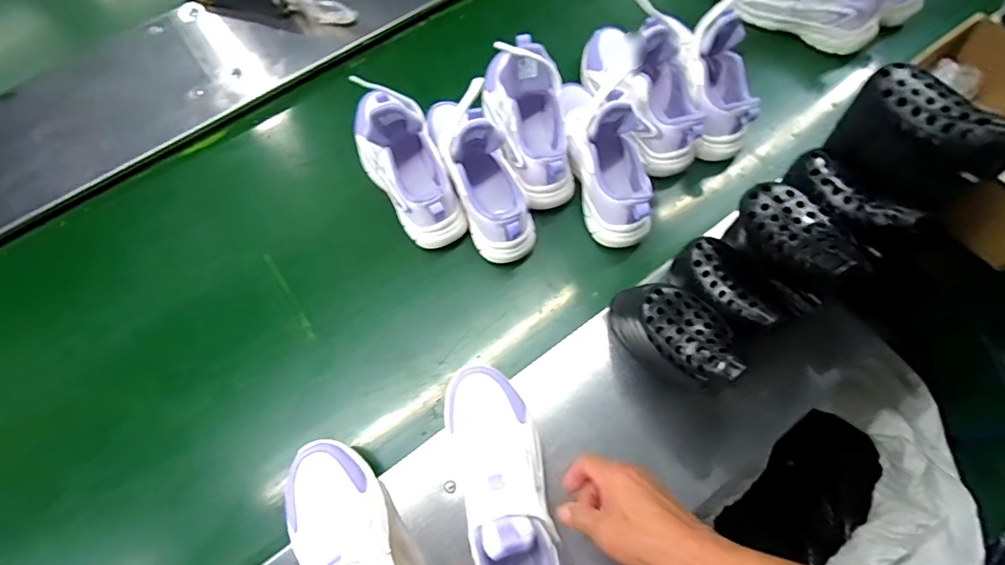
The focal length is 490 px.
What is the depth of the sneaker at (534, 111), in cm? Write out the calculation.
Opposite edges: (516, 37), (540, 210)
Physical span across the line of sight ≈ 23.3 cm
Span in the image = √((540 − 516)² + (210 − 37)²) = 175 px
Distance from the camera = focal length × physical span / span in the image = 490 × 23.3 / 175 = 65.2 cm
